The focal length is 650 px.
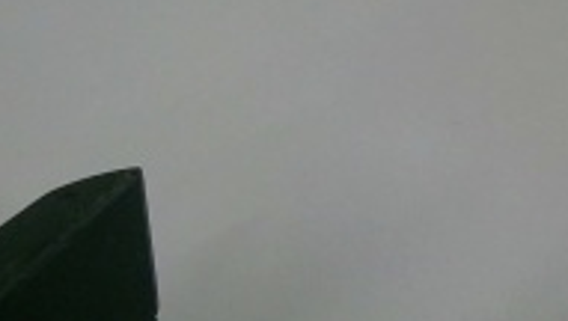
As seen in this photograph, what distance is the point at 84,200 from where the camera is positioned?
8.4 cm

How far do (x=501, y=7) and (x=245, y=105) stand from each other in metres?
0.14

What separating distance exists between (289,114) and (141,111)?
5.2cm

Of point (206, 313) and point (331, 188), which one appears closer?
point (206, 313)

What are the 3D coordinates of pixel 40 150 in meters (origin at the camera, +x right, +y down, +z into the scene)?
(-0.077, -0.003, 0.227)

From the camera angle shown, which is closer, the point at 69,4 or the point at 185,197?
the point at 185,197

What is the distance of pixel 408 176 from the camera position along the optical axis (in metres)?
0.22

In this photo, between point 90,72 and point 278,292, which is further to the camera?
point 90,72

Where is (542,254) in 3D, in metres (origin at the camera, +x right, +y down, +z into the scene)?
(0.085, 0.031, 0.203)

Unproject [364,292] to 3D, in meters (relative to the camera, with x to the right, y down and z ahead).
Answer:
(0.024, 0.040, 0.193)

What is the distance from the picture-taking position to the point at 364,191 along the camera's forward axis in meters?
0.22

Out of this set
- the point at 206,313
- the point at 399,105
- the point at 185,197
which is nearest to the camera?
the point at 206,313

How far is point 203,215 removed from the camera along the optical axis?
21.1cm

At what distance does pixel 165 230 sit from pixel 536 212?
0.404 ft

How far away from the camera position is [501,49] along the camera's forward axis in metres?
0.28

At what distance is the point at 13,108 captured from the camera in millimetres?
240

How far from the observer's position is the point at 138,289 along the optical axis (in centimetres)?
9.0

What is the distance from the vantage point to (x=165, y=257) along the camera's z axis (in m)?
0.20

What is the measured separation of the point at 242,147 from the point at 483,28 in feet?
0.43

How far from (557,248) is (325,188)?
81 mm

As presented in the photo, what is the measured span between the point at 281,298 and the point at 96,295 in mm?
114

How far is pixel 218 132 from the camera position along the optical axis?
0.772 ft

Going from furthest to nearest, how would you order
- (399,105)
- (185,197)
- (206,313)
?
(399,105) → (185,197) → (206,313)
